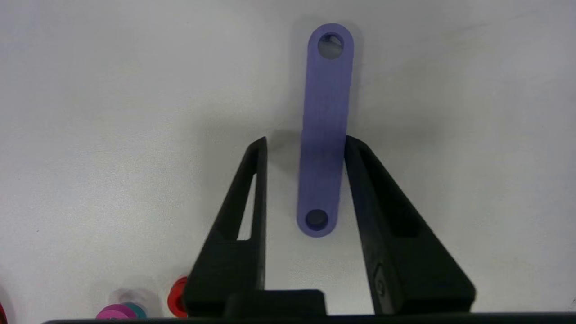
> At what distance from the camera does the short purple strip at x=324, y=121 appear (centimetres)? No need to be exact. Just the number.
11
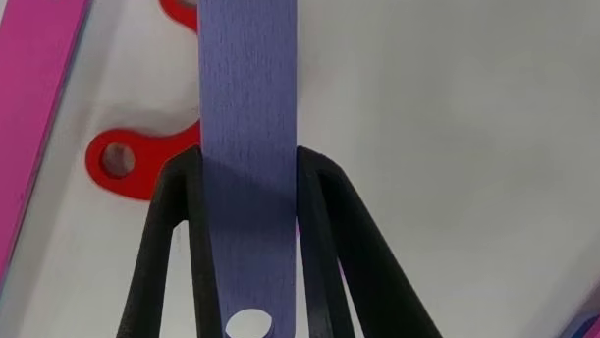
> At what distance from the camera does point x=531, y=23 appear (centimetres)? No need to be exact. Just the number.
19
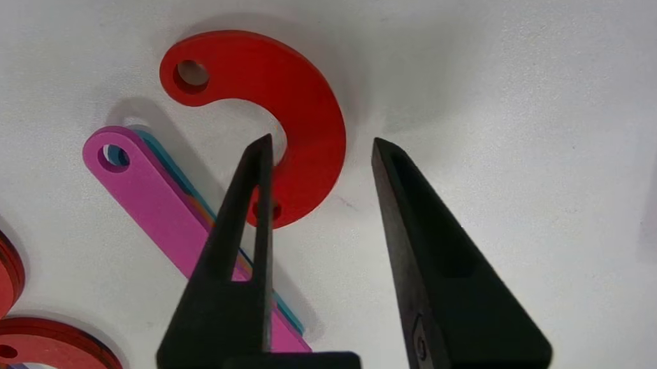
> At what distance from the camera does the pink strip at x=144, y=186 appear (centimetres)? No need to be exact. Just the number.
13
